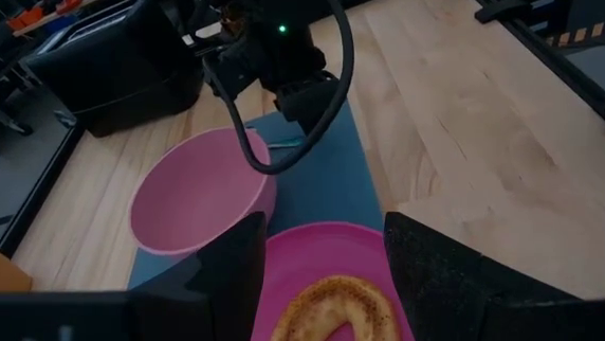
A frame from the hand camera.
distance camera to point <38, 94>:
370 cm.
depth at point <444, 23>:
49 cm.
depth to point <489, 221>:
29 cm.
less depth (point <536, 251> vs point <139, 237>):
Point <536, 251>.
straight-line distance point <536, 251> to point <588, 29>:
195 cm.
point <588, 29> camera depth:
162 cm.
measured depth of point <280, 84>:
33 cm.
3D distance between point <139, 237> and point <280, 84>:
19 cm.
